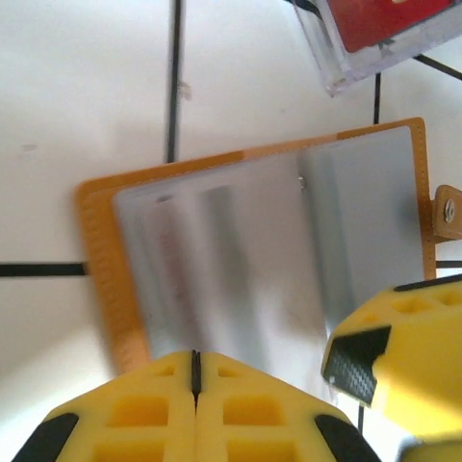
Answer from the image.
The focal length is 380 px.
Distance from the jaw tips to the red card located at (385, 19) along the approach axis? The forward distance from the fingertips along the gripper's pointing direction to the red card located at (385, 19) is 8.1 centimetres.
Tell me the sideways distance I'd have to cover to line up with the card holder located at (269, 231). The side-to-side move that centers the gripper on the card holder located at (269, 231) is 2.7 centimetres right.
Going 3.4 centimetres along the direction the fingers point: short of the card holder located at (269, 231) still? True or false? true
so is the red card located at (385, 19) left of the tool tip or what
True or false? false
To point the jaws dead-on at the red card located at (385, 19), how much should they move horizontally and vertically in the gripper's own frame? To line the gripper up with the red card located at (385, 19) in its own frame, it should move 6.5 centimetres right and 8.0 centimetres up.
